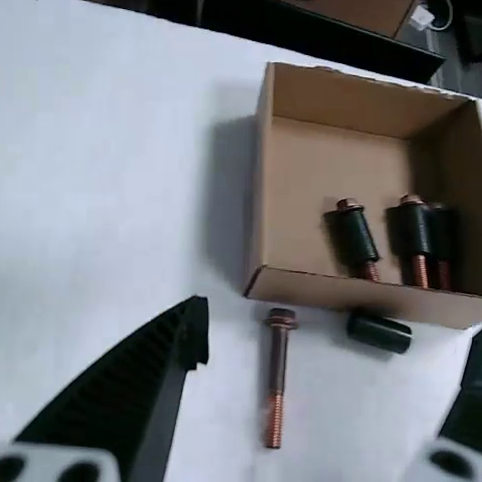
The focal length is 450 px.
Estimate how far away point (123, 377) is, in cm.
10.0
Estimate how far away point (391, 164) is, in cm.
34.1
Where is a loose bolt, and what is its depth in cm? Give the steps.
Position in the image: (278, 377)
Opposite edges: (279, 448), (281, 308)
Apparent size = √((281 - 279)² + (448 - 308)²) = 140 px
Physical size ≈ 7.2 cm
Depth = focal length × physical size / apparent size = 450 × 7.2 / 140 = 23.1 cm
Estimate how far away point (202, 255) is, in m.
0.286
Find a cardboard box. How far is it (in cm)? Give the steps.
Position in the image: (311, 162)
Opposite edges: (382, 316), (399, 85)
Apparent size = √((399 - 382)² + (316 - 85)²) = 232 px
Physical size ≈ 15.9 cm
Depth = focal length × physical size / apparent size = 450 × 15.9 / 232 = 30.8 cm
